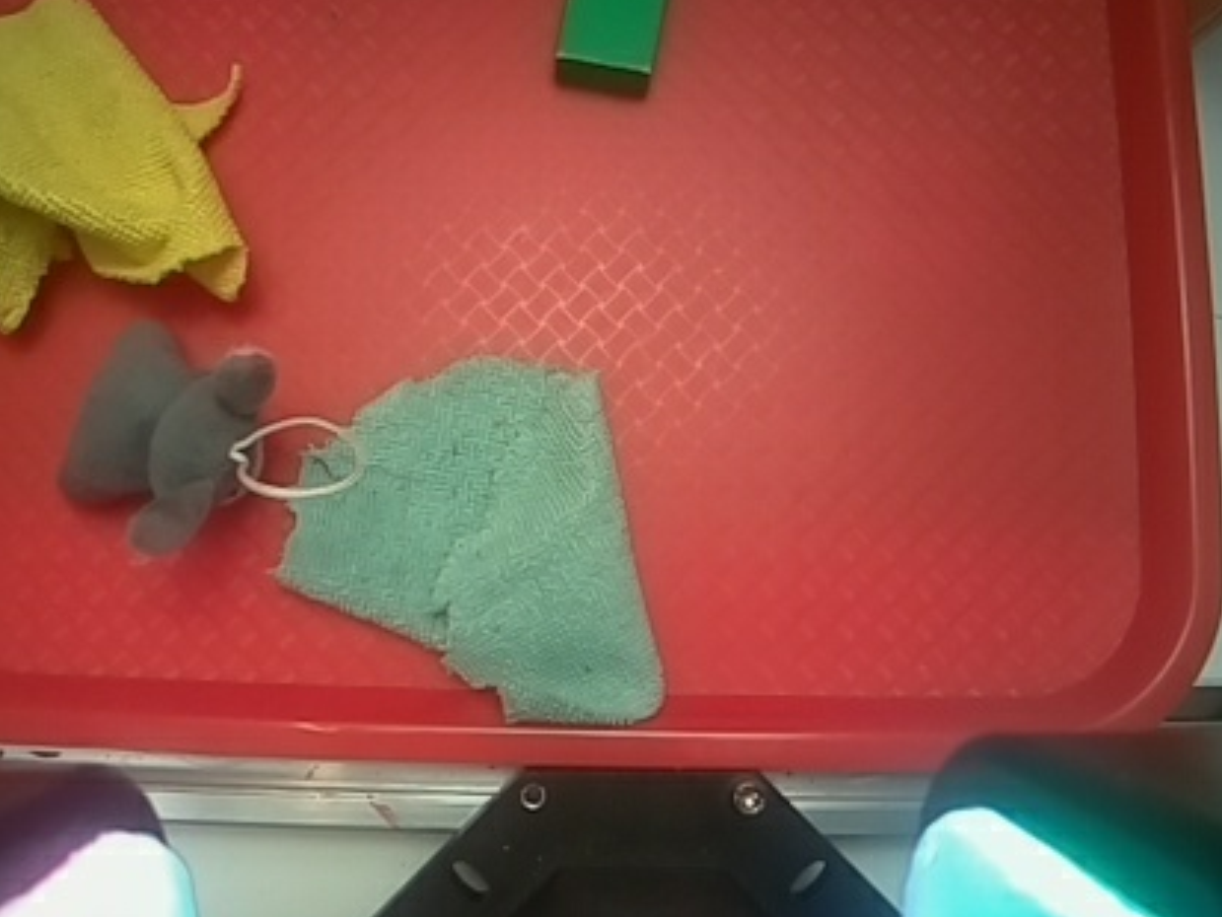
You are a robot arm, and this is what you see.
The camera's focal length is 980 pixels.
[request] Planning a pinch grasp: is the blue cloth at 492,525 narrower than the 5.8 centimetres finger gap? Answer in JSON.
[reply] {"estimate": false}
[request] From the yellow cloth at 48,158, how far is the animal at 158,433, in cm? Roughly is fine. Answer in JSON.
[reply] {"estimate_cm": 9}
